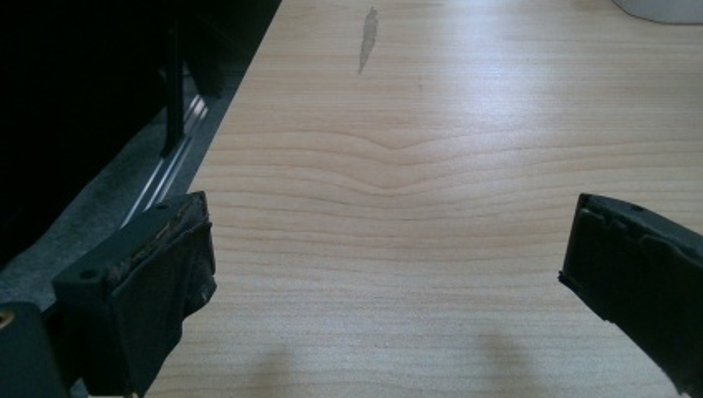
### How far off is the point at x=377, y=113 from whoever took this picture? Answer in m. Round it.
Roughly 0.19 m

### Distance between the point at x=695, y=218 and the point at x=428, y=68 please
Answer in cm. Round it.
Roughly 15 cm

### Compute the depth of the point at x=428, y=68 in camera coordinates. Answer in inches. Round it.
Roughly 9 in

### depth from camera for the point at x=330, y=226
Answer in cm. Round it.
Roughly 15 cm

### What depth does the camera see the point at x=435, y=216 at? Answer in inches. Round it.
Roughly 6 in

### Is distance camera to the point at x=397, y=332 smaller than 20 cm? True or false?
True

